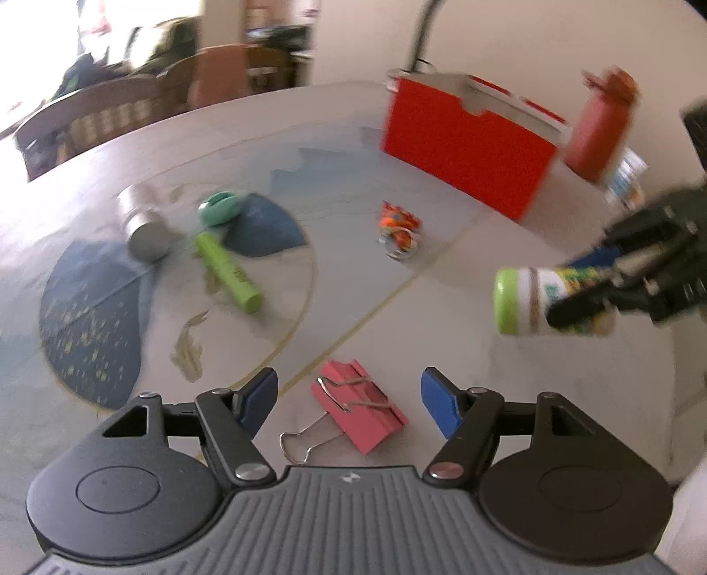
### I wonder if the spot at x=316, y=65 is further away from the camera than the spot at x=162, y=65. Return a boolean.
False

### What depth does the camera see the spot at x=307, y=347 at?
20.5cm.

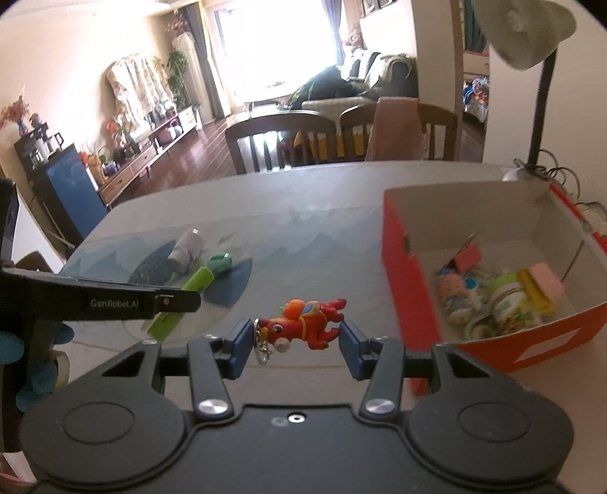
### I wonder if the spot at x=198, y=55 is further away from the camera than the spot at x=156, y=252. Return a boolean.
True

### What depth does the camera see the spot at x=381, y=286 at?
34.5cm.

